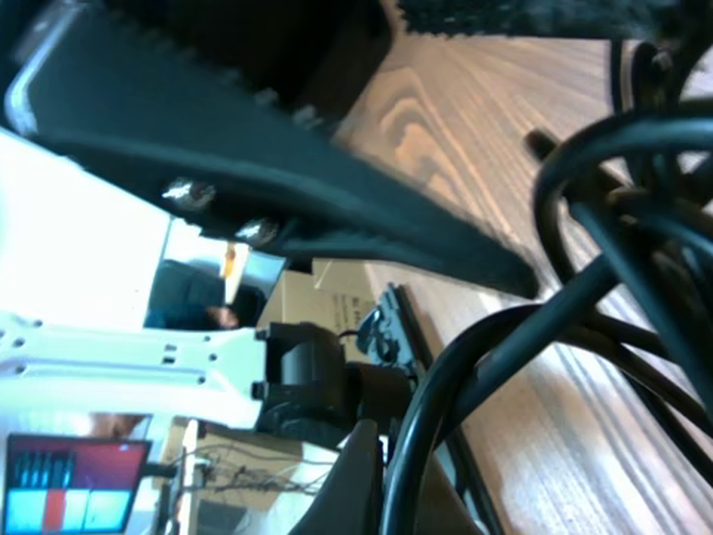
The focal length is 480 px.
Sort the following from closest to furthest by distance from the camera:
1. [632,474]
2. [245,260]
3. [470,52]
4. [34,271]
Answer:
[632,474] → [470,52] → [245,260] → [34,271]

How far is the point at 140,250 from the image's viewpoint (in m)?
2.553

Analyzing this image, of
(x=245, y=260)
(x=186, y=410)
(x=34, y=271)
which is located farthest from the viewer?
(x=34, y=271)

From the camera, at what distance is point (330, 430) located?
0.365 meters

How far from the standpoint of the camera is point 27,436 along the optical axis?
1.505m

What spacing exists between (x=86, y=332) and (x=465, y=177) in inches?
13.67

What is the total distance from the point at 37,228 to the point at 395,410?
257.6cm

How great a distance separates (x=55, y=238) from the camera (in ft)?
8.052

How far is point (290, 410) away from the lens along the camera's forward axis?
13.68 inches

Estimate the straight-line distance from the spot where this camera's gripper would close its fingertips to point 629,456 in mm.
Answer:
231

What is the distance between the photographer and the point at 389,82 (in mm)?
716

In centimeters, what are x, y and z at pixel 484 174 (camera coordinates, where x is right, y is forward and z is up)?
(12.1, 44.4, 8.7)

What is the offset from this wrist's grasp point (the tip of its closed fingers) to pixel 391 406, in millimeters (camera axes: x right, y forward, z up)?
(23, 305, -81)

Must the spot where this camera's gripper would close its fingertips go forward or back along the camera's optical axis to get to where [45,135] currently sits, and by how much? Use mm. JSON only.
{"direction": "back", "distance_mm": 28}

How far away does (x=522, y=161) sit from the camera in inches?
15.65

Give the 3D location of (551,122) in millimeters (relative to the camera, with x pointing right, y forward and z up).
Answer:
(156, 372, 116)

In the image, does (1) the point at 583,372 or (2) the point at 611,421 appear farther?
(1) the point at 583,372

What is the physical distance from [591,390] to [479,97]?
31.5 centimetres

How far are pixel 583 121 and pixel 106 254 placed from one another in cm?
261.0

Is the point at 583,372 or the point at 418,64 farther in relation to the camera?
the point at 418,64

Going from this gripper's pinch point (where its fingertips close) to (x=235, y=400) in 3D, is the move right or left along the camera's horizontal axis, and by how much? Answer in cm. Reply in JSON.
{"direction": "left", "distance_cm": 9.0}

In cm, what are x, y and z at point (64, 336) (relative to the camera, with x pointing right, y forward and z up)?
(-19.2, 33.1, -4.6)

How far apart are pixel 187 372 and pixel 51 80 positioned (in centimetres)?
30.2

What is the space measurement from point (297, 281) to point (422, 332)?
1571 millimetres

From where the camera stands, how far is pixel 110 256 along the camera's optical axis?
253.1 centimetres

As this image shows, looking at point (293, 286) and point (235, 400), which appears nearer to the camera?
point (235, 400)

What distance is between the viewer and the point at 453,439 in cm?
38.7
